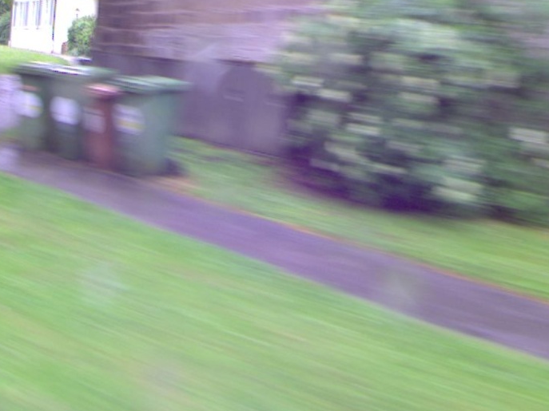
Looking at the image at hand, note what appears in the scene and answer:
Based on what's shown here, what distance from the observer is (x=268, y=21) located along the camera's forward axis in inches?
435

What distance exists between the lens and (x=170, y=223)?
22.7ft

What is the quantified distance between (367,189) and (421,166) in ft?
2.28

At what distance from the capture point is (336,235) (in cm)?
694

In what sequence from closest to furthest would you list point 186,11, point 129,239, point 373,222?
point 129,239 < point 373,222 < point 186,11

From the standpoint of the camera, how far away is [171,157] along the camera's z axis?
28.7 ft

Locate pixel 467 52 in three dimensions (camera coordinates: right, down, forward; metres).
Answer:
(1.87, -1.44, 7.62)

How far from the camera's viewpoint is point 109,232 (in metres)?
6.37

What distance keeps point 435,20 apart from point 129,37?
7.03m

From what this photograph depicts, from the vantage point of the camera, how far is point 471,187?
24.8ft

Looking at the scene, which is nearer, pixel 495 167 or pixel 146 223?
pixel 146 223

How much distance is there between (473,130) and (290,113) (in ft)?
8.99

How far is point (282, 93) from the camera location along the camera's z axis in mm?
9381

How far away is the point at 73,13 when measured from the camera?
49666 mm

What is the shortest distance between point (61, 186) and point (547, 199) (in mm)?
4775

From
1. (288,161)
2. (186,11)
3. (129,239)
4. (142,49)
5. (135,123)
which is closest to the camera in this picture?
(129,239)

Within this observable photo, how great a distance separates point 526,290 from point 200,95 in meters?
6.26

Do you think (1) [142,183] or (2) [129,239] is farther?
(1) [142,183]

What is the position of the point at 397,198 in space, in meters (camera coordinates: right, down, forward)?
(1.19, -0.07, 7.72)

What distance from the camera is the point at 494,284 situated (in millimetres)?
5867

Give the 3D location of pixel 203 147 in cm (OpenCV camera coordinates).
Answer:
(-98, -78, 1078)

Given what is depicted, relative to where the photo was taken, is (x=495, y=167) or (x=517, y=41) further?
(x=517, y=41)

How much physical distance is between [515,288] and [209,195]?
3308 mm
